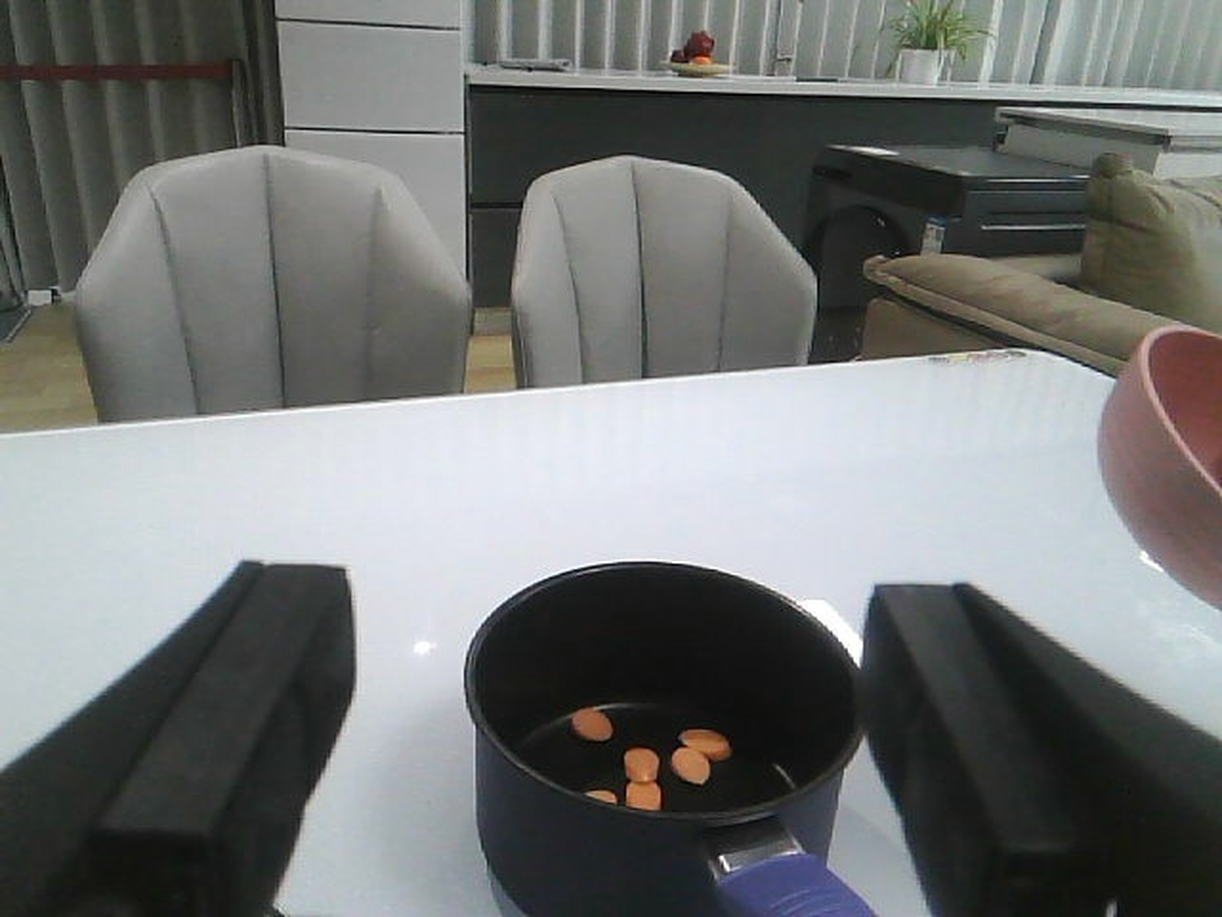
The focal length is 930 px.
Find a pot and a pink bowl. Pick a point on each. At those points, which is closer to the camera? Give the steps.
Pot: at (676, 648), depth ≈ 47.8 cm
Pink bowl: at (1159, 430), depth ≈ 33.6 cm
Depths: 33.6 < 47.8
Answer: pink bowl
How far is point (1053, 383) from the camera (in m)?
1.043
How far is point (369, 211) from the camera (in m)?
1.274
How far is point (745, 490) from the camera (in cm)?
75.7
